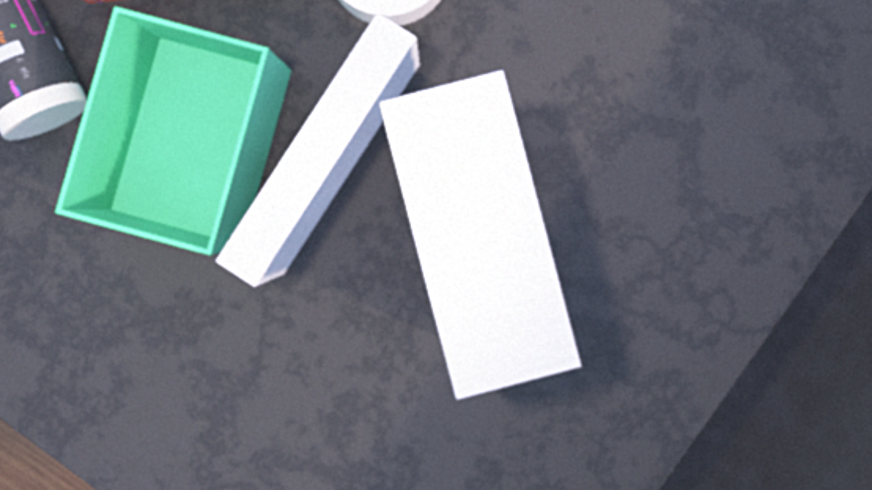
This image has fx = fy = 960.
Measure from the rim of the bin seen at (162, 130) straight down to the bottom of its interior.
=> around 10.7cm
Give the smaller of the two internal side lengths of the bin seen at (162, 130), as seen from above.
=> around 10.9cm
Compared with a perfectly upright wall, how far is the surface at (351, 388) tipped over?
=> around 90°
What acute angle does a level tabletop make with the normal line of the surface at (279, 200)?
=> around 90°
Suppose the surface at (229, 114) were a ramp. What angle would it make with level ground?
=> around 0°
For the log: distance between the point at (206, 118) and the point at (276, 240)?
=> around 17.7cm
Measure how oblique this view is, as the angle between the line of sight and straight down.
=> around 2°
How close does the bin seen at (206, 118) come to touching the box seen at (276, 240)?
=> around 0.9cm
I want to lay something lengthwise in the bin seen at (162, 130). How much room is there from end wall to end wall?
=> around 14.8cm
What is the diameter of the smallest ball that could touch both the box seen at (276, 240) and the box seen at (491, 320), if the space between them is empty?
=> around 1.5cm
